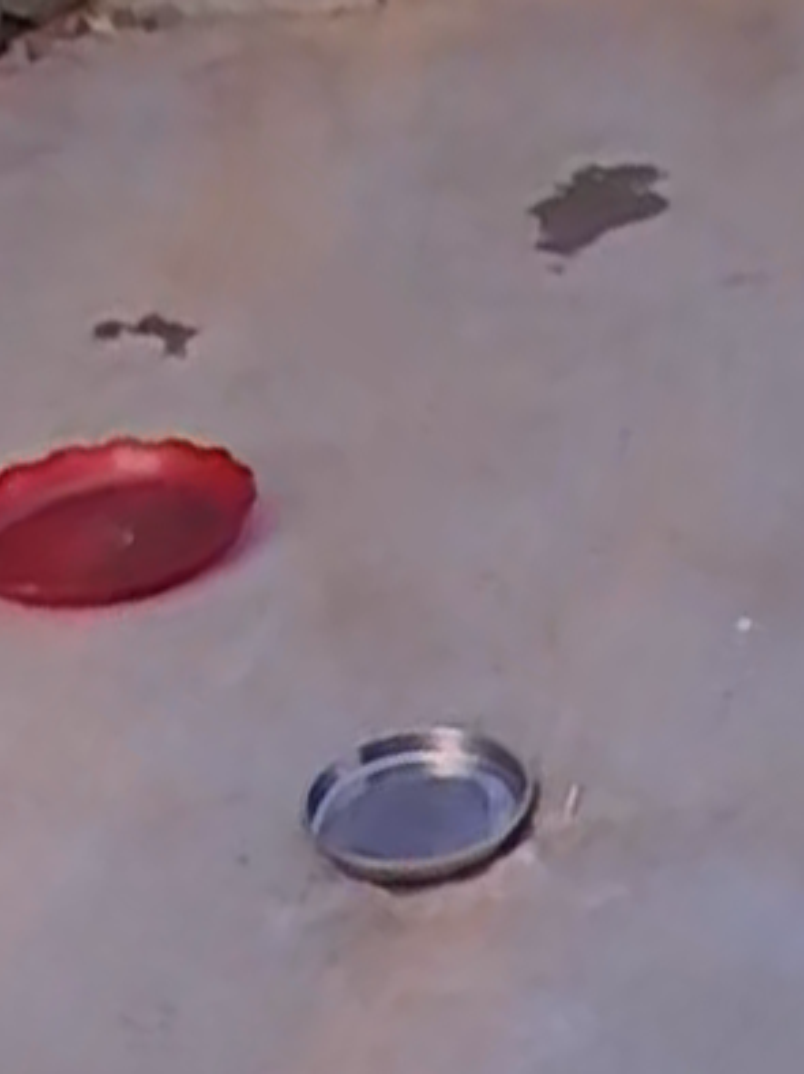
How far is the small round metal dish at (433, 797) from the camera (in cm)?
122.8
